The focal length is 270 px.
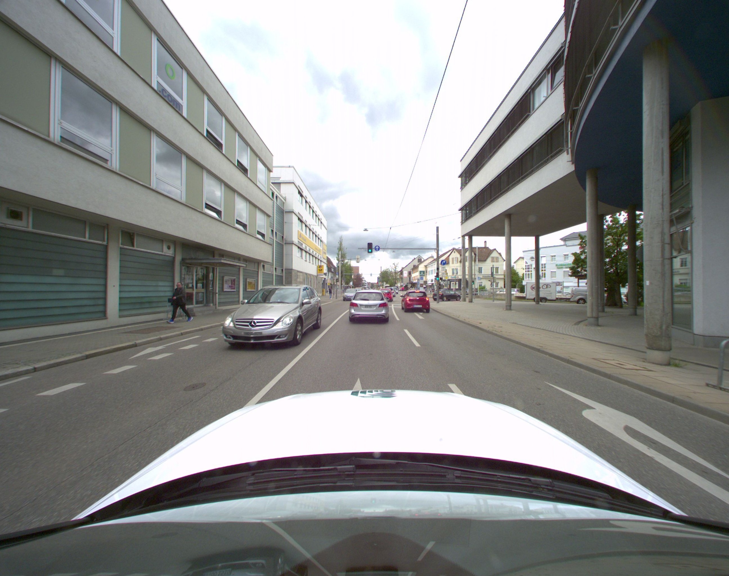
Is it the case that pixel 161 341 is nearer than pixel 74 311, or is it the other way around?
pixel 161 341

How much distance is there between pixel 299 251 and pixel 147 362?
2902cm

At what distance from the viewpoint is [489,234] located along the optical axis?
27.6m

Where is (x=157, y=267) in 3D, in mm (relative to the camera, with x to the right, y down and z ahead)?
(-9952, -856, 12826)

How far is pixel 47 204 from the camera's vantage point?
7632 millimetres

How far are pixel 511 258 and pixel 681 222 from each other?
1083 centimetres

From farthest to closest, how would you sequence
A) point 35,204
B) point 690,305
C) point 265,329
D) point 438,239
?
point 438,239 → point 690,305 → point 35,204 → point 265,329

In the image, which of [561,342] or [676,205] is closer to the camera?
[561,342]

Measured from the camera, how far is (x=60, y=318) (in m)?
8.48

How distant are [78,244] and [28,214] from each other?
4.61ft

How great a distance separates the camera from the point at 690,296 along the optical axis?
8.21 m

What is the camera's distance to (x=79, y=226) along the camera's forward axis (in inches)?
395

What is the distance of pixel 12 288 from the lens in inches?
289

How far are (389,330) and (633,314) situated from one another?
17617 millimetres

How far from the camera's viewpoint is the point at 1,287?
23.2 feet

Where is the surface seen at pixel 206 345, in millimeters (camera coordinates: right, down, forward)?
(-4465, 1599, 7448)

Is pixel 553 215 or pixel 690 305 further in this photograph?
pixel 553 215

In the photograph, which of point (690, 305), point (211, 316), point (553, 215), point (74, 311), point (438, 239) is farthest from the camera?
point (438, 239)

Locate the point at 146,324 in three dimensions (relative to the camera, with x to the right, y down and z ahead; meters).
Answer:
(-8.88, 1.49, 10.89)

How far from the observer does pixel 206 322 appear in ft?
39.1

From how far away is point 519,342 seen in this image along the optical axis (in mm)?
7889

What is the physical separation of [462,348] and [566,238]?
61.9 metres

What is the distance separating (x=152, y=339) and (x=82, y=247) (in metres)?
4.50
